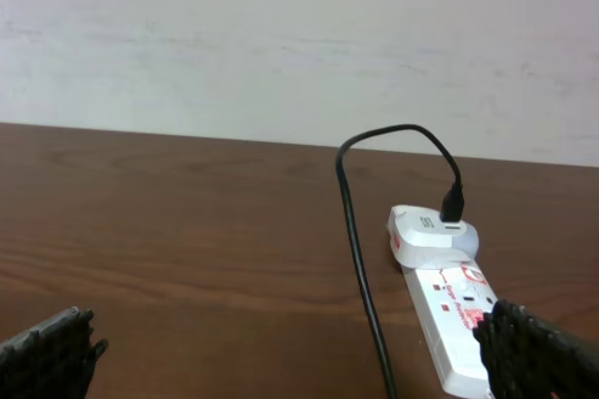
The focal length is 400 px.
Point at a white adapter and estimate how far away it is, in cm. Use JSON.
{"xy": [434, 245], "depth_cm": 32.9}
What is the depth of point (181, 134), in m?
0.613
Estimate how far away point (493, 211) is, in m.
0.462
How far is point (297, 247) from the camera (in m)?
0.385
